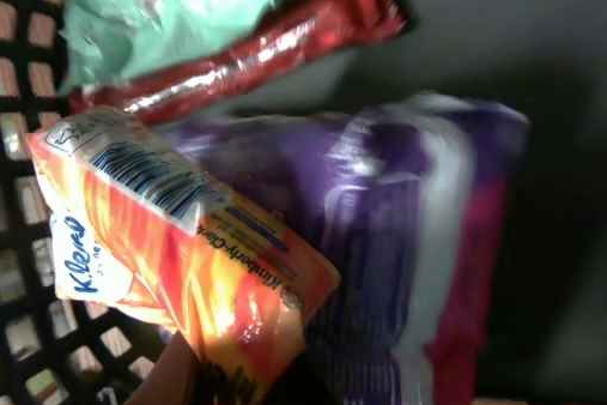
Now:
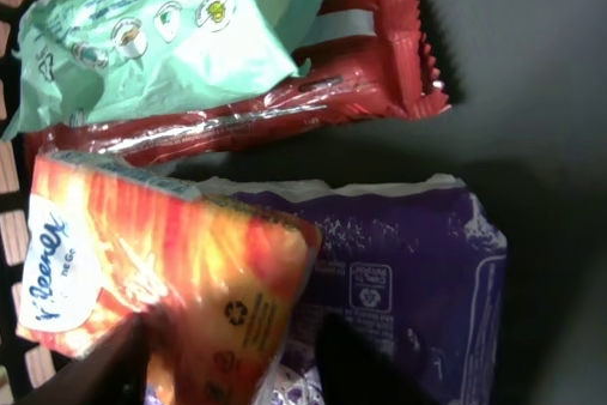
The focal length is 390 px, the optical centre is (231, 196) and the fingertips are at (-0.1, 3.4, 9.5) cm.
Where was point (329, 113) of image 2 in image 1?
[311, 46]
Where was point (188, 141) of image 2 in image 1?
[202, 90]
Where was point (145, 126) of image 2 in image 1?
[167, 80]
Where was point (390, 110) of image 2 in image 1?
[357, 36]
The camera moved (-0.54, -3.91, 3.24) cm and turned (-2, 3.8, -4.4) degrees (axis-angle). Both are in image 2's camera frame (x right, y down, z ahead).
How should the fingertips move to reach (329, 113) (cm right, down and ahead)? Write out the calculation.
Same point in image 1: (311, 46)
Lens distortion: small
Without the rotation = (311, 46) rotated by (2, -3.8, 4.4) degrees = (297, 38)
Shift in y = 38 - 113 = -75 px
Pixels from centre = 38 - 196 = -158 px
Depth = (focal length * move down - pixels from centre * move ahead) / shift = (390 * (-3.91) - (-158) * 3.24) / (-75) = (-1524.9 - (-511.92)) / (-75) = -1012.98 / (-75) = 13.5 cm
Right of the camera = (x - centre x) * depth / focal length = (329 - 231) * 13.5 / 390 = 3.4 cm
Down from the camera = (y - centre y) * depth / focal length = (113 - 196) * 13.5 / 390 = -2.9 cm
Offset = (right, down, depth) - fingertips = (3.4, -2.9, 13.5) - (-0.1, 3.4, 9.5) = (3.5, -6.3, 4.0) cm
Would the fingertips close on that exact spot? no
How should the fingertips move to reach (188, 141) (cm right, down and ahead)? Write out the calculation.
Same point in image 1: (202, 90)
Lens distortion: small
Without the rotation = (202, 90) rotated by (2, -3.8, 4.4) degrees = (184, 72)
Shift in y = 72 - 141 = -69 px
Pixels from centre = 72 - 196 = -124 px
Depth = (focal length * move down - pixels from centre * move ahead) / shift = (390 * (-3.91) - (-124) * 3.24) / (-69) = (-1524.9 - (-401.76)) / (-69) = -1123.14 / (-69) = 16.3 cm
Right of the camera = (x - centre x) * depth / focal length = (188 - 231) * 16.3 / 390 = -1.8 cm
Down from the camera = (y - centre y) * depth / focal length = (141 - 196) * 16.3 / 390 = -2.3 cm
Offset = (right, down, depth) - fingertips = (-1.8, -2.3, 16.3) - (-0.1, 3.4, 9.5) = (-1.7, -5.7, 6.8) cm
Would the fingertips close on that exact spot? no
